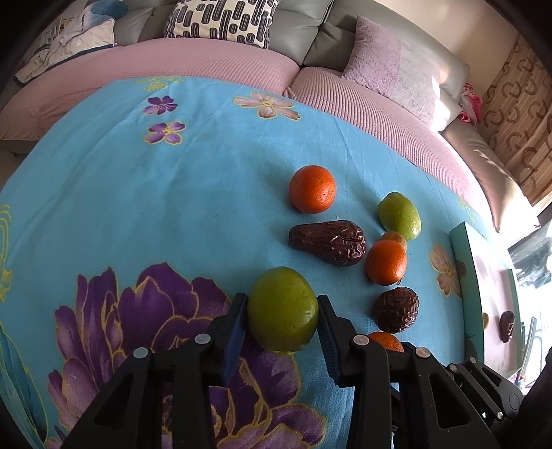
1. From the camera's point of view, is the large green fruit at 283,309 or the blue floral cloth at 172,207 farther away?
blue floral cloth
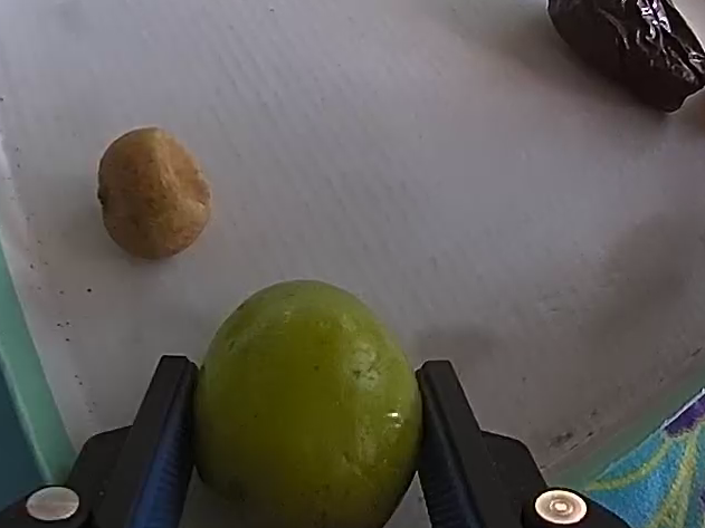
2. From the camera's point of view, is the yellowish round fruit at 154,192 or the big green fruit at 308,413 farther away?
yellowish round fruit
